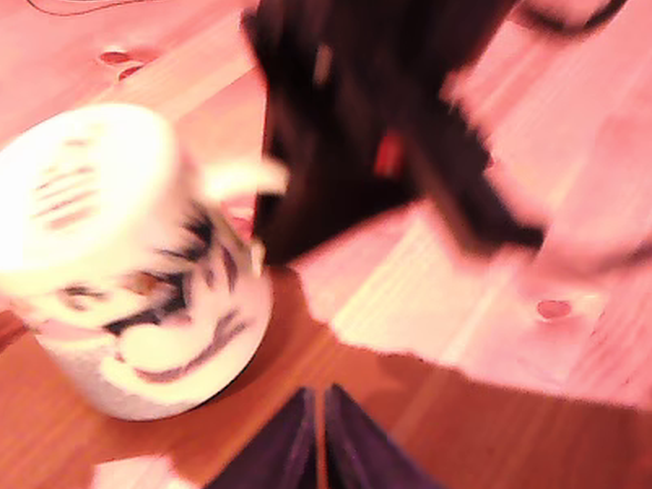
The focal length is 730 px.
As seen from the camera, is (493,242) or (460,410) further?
(460,410)

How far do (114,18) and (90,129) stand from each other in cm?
25.5

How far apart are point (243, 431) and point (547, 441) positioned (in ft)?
0.387

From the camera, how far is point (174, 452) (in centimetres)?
26.5

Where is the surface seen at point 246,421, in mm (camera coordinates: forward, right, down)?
(277, -30, 67)

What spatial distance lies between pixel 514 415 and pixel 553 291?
0.240ft

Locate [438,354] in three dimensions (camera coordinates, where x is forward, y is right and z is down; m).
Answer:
(0.310, 0.047, 0.047)

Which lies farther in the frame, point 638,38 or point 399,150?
point 638,38

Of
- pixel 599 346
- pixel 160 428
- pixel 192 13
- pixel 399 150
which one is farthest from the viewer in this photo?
pixel 192 13

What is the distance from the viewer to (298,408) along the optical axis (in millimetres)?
119

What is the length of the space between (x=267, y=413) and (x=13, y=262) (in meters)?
0.119

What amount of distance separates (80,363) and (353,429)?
0.141 meters

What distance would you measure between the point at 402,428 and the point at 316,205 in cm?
10.7

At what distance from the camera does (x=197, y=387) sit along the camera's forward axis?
250mm

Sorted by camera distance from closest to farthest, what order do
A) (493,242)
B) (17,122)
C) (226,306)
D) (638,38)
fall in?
(493,242) < (226,306) < (17,122) < (638,38)

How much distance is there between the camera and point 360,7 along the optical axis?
19.2cm

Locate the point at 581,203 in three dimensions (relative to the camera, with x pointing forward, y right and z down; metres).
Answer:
(0.389, 0.133, -0.021)

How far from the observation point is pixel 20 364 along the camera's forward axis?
281 millimetres

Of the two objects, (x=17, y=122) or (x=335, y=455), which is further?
(x=17, y=122)

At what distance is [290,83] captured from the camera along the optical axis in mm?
220

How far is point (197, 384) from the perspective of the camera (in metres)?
0.248

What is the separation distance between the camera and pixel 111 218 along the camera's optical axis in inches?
8.01

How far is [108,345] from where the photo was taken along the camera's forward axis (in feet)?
0.726
